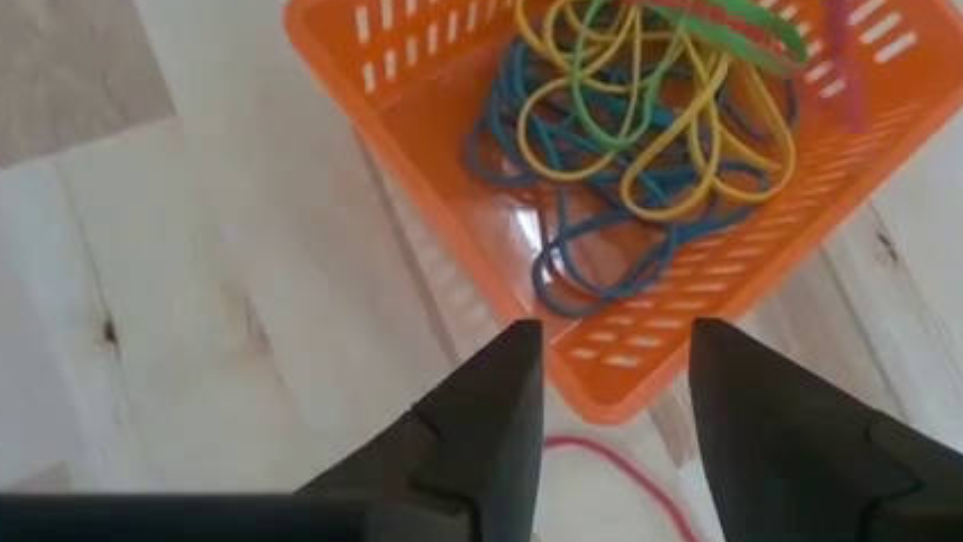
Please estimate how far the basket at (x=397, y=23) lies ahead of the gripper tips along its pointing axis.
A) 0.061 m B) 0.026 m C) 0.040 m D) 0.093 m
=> D) 0.093 m
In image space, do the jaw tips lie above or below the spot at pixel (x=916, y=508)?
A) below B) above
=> B) above
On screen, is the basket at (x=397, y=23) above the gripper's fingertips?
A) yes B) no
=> A) yes
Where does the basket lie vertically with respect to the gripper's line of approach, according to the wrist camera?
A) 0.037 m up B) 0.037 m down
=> A) 0.037 m up
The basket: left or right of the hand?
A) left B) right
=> A) left
